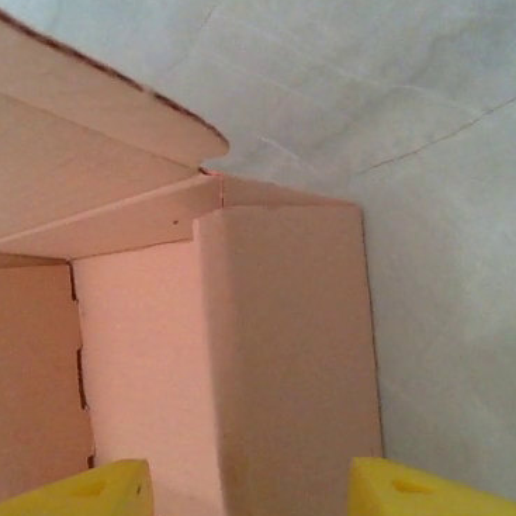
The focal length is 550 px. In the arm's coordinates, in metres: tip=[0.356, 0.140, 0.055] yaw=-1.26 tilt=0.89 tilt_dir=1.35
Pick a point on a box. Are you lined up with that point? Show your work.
Box: at (176, 308)
Where the gripper would land if lowered straight down: (274, 476)
Error right in the image ≈ -0.076 m
Error up in the image ≈ 0.021 m
Image right, in the arm's axes = (cos(yaw), sin(yaw)) = (cos(-1.26), sin(-1.26)) = (0.306, -0.952)
Image up, in the arm's axes = (-sin(yaw), cos(yaw)) = (0.952, 0.306)
Move = error right * image right + error up * image up = -0.076 * (0.306, -0.952) + 0.021 * (0.952, 0.306) = (-0.003, 0.079) m
New position = tip + move = (0.356, 0.140) + (-0.003, 0.079) = (0.353, 0.219) m
Distance to move = sqrt((-0.003)^2 + 0.079^2) = 0.079 m
Lined up (within 0.02 m)? 0.079 >= 0.02, so no
